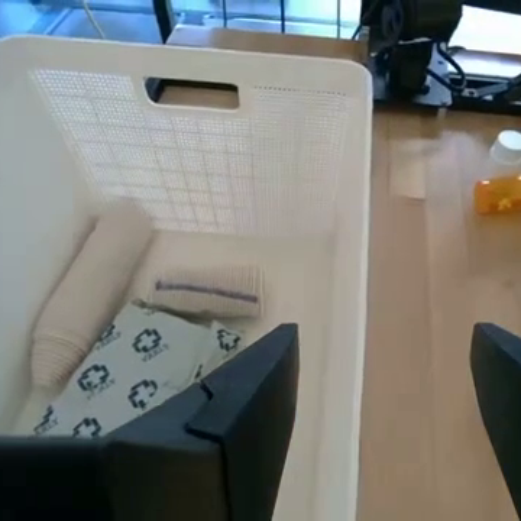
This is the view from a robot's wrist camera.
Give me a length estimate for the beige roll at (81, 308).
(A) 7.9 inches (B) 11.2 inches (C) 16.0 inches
A
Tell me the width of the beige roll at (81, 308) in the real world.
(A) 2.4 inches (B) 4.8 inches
A
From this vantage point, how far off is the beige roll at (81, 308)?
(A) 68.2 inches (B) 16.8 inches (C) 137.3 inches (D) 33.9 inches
B
